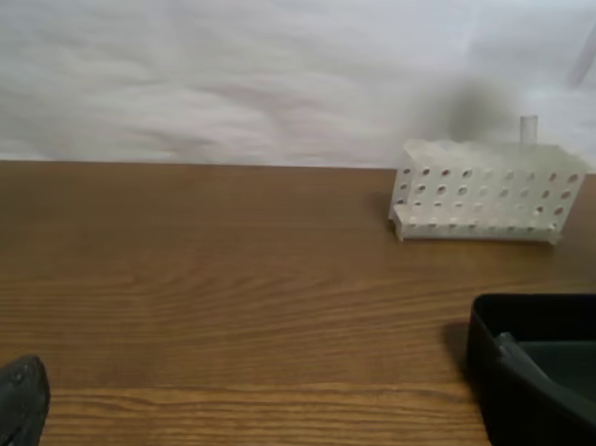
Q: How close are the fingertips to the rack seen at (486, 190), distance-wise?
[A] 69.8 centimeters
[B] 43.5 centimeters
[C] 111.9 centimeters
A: B
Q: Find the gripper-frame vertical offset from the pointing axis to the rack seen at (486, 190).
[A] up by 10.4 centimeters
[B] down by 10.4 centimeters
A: B
